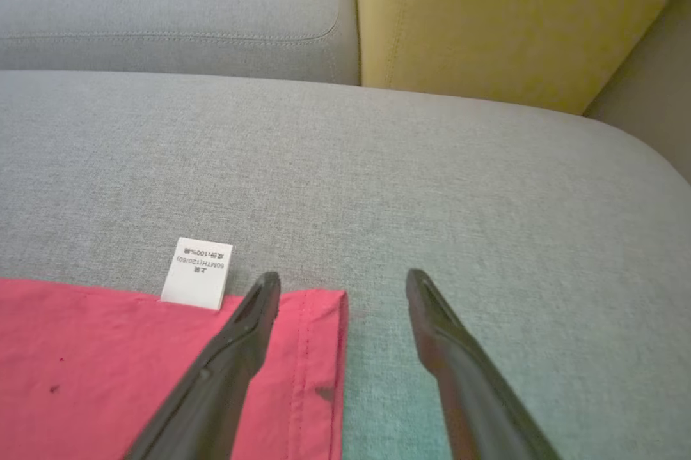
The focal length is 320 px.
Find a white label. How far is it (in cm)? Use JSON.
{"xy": [198, 273], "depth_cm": 15.2}
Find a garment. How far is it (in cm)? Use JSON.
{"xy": [89, 358], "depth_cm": 13.2}
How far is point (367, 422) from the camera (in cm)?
13.2
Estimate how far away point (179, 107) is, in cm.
23.9
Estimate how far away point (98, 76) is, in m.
0.274
